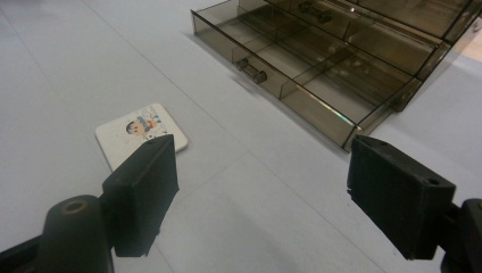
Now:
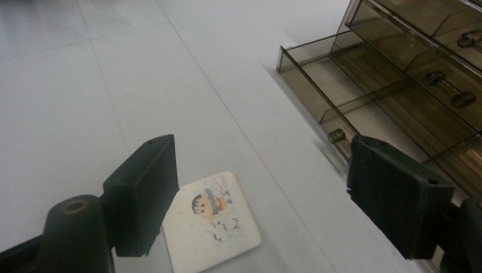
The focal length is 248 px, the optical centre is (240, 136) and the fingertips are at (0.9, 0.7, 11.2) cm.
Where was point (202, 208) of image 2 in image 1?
[135, 129]
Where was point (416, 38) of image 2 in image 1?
out of view
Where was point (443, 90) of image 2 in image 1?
[312, 14]
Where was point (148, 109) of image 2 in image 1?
[81, 75]
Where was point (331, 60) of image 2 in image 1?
[240, 22]
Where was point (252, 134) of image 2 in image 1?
[177, 78]
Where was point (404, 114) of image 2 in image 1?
[298, 46]
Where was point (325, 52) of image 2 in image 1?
[234, 16]
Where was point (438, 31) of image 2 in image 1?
out of view
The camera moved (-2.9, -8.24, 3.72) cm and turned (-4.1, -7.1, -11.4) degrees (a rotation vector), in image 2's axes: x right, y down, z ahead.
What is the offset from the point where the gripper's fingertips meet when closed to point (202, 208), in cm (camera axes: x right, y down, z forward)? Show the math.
Same point in image 1: (135, 129)
Lens distortion: small
Corrected for the turn = (135, 129) rotated by (4.1, 7.1, 11.4) degrees = (174, 95)
Parallax in y = 95 - 208 = -113 px
Pixels from centre = 95 - 136 = -41 px
Depth = (focal length * move down - pixels from centre * move ahead) / parallax = (248 * (-8.24) - (-41) * 3.72) / (-113) = (-2043.52 - (-152.52)) / (-113) = -1891 / (-113) = 16.7 cm
Right of the camera = (x - centre x) * depth / focal length = (202 - 240) * 16.7 / 248 = -2.6 cm
Down from the camera = (y - centre y) * depth / focal length = (208 - 136) * 16.7 / 248 = 4.8 cm
Offset = (right, down, depth) - fingertips = (-2.6, 4.8, 16.7) - (0.9, 0.7, 11.2) = (-3.5, 4.1, 5.5) cm
Between the fingers? no
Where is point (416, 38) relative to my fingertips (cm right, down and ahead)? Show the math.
Same point in image 1: out of view, so can't triangulate
Depth by eye ~ 19.3 cm
Right of the camera ~ 13.9 cm
Down from the camera ~ -7.7 cm
Offset = (right, down, depth) - fingertips = (13.9, -7.7, 19.3) - (0.9, 0.7, 11.2) = (13.0, -8.4, 8.1) cm
Between the fingers? no
